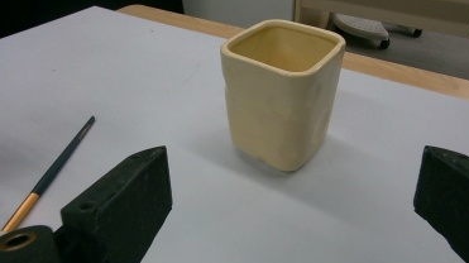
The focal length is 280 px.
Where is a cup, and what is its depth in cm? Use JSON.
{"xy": [282, 94], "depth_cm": 19.4}
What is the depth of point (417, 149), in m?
0.284
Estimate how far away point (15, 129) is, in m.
0.304
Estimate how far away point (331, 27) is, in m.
1.957
